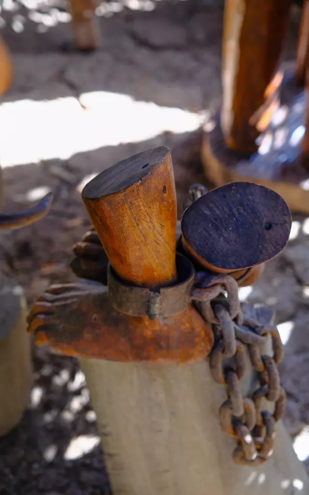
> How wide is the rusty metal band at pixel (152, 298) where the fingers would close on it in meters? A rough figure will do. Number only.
0.11
